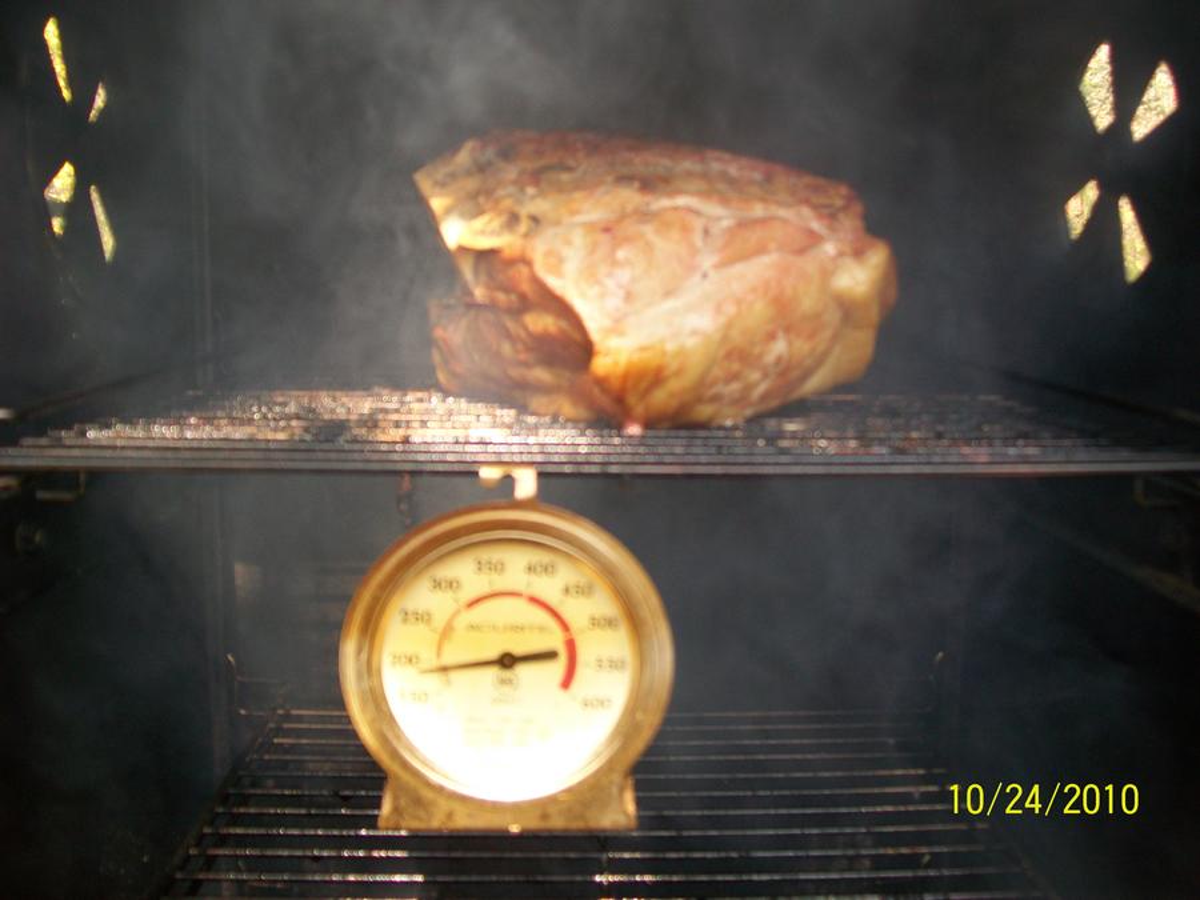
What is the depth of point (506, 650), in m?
0.335
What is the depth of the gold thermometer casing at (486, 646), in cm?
35.3
